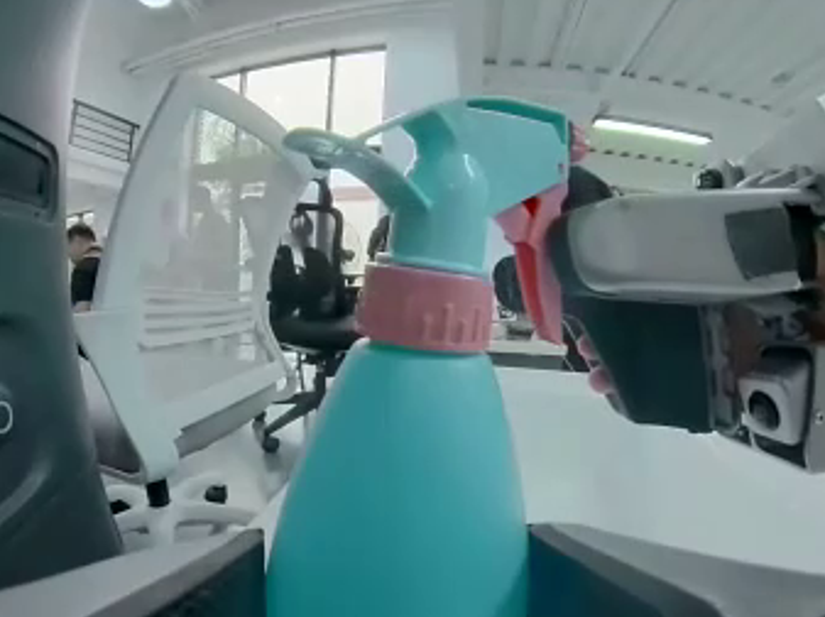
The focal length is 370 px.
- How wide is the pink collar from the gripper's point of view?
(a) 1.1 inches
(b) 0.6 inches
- b
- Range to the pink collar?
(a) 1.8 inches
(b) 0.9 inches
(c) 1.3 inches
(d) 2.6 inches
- d
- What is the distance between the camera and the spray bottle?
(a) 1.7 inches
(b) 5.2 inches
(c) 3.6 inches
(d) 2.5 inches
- d
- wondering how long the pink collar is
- 1.0 inches.
